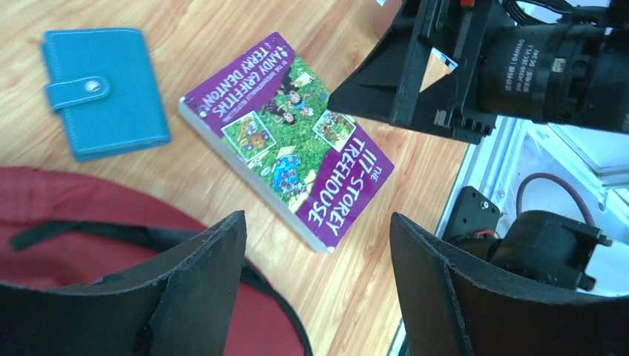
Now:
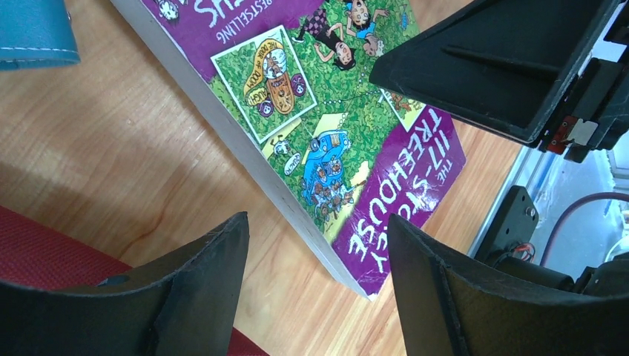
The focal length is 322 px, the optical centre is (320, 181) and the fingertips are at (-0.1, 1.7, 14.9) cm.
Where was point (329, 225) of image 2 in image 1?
[292, 203]
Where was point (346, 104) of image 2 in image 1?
[294, 141]
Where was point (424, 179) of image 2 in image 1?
[359, 179]
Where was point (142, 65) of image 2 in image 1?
[195, 140]
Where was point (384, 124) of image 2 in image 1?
[321, 149]
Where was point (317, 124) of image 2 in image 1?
[278, 152]
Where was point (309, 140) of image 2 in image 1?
[274, 160]
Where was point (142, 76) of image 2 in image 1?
[196, 144]
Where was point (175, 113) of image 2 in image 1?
[211, 158]
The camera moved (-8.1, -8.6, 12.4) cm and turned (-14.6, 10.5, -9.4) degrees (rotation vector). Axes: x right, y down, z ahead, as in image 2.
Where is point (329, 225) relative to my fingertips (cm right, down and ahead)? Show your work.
Same point in image 1: (292, 203)
Lens distortion: small
With the camera's turn undone = (292, 203) rotated by (14.6, -10.5, 9.4) degrees = (233, 109)
Disparity in y = 109 − 225 = -116 px
Pixels from centre = 109 − 181 = -72 px
Depth = (focal length × move down − pixels from centre × move ahead) ÷ disparity = (322 × (-8.6) − (-72) × 12.4) ÷ (-116) = (-2769.2 − (-892.8)) ÷ (-116) = -1876.4 ÷ (-116) = 16.2 cm
Right of the camera = (x − centre x) × depth ÷ focal length = (329 − 320) × 16.2 ÷ 322 = 0.5 cm
Down from the camera = (y − centre y) × depth ÷ focal length = (225 − 181) × 16.2 ÷ 322 = 2.2 cm
From the fingertips = (right, down, depth) − fingertips = (0.5, 2.2, 16.2) − (-0.1, 1.7, 14.9) = (0.6, 0.5, 1.3) cm
Is that point where the fingertips would close? maybe
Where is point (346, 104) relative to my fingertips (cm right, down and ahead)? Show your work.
Same point in image 1: (294, 141)
Lens distortion: small
With the camera's turn undone = (294, 141) rotated by (14.6, -10.5, 9.4) degrees = (244, 41)
Disparity in x = 244 − 346 = -102 px
Pixels from centre = 244 − 320 = -76 px
Depth = (focal length × move right − pixels from centre × move ahead) ÷ disparity = (322 × (-8.1) − (-76) × 12.4) ÷ (-102) = (-2608.2 − (-942.4)) ÷ (-102) = -1665.8 ÷ (-102) = 16.3 cm
Right of the camera = (x − centre x) × depth ÷ focal length = (346 − 320) × 16.3 ÷ 322 = 1.3 cm
Down from the camera = (y − centre y) × depth ÷ focal length = (104 − 181) × 16.3 ÷ 322 = -3.9 cm
From the fingertips = (right, down, depth) − fingertips = (1.3, -3.9, 16.3) − (-0.1, 1.7, 14.9) = (1.4, -5.6, 1.4) cm
Is that point where the fingertips would close? no
